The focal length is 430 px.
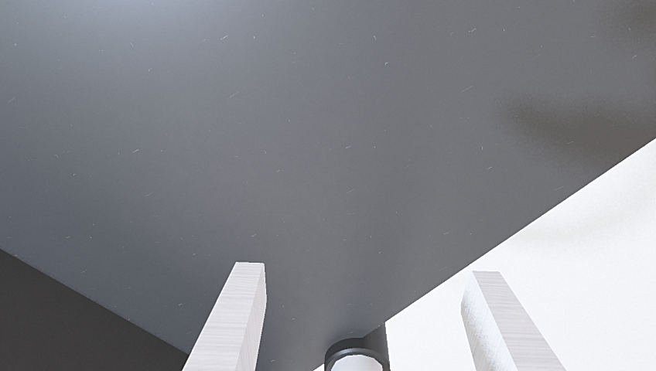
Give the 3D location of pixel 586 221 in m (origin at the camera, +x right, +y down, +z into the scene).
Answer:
(0.942, 0.131, 1.554)

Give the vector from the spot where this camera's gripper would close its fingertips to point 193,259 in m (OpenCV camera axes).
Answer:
(-0.170, 0.062, 0.396)

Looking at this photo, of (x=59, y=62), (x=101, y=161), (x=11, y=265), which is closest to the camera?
(x=59, y=62)

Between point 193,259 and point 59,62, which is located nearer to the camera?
point 59,62

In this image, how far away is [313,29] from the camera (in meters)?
0.375

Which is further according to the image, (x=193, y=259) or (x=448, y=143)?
(x=193, y=259)

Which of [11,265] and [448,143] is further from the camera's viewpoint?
[11,265]

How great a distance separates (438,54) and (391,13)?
5.6 cm

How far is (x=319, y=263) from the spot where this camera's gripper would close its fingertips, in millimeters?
400

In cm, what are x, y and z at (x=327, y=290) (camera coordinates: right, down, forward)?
(0.0, 13.0, 52.9)

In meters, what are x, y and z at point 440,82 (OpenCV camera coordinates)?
(0.104, -0.096, 0.395)

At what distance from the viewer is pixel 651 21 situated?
36.4cm

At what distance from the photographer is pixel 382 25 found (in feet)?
1.219

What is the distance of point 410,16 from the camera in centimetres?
36.7

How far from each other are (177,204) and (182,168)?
4.7cm

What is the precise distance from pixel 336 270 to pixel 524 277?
1437 millimetres

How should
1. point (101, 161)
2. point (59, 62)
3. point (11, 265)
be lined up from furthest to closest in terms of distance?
point (11, 265), point (101, 161), point (59, 62)

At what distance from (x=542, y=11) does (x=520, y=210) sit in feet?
0.667

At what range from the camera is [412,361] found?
196.6 cm

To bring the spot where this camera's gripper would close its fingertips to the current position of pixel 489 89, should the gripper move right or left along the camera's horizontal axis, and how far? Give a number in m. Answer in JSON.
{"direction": "right", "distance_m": 0.140}

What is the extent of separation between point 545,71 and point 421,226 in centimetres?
19.8

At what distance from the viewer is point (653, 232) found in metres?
1.569

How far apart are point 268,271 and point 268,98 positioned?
21.8cm

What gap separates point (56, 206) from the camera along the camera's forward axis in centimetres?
47.7

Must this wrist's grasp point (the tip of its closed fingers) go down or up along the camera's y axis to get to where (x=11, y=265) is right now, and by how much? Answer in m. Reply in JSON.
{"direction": "down", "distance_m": 0.068}

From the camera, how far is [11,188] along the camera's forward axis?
0.466 metres

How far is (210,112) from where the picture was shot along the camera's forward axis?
0.416 m
